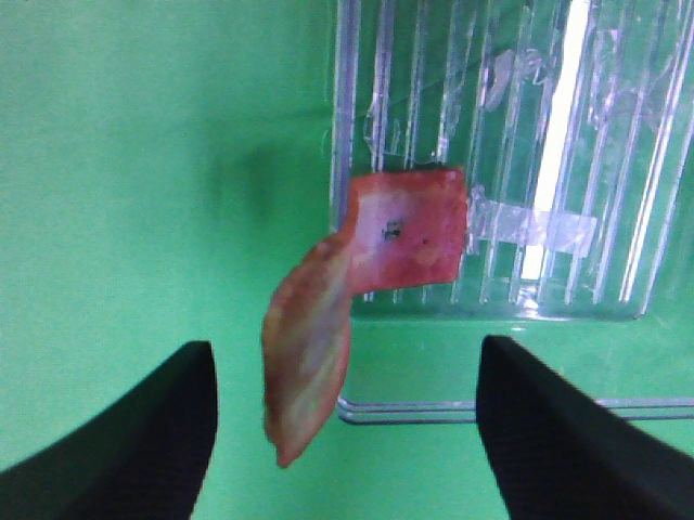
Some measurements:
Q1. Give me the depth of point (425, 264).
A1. approximately 0.191 m

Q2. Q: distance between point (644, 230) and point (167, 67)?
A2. approximately 0.176 m

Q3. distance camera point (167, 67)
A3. approximately 0.169 m

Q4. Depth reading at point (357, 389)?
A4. approximately 0.215 m

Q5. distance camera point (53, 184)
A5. approximately 0.178 m

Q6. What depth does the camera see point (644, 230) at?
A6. approximately 0.199 m

